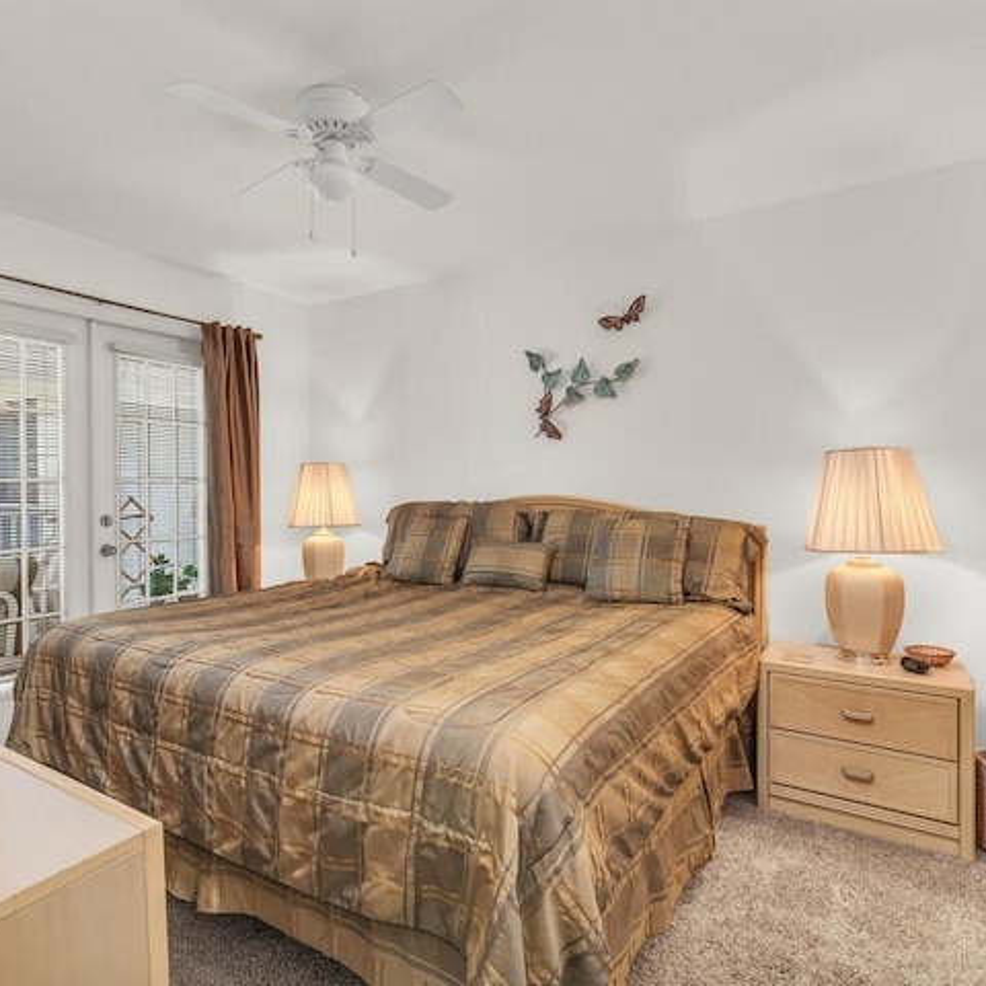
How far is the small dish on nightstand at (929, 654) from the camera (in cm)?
248.4
